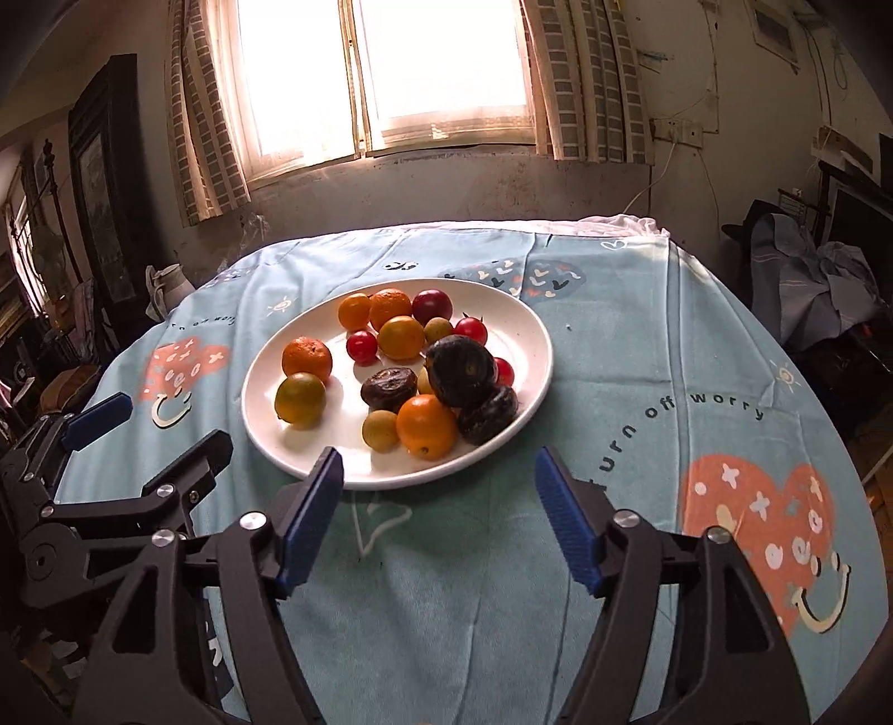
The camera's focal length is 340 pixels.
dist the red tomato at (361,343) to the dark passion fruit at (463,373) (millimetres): 127
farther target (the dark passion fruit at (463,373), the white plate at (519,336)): white plate
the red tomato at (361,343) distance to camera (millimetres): 296
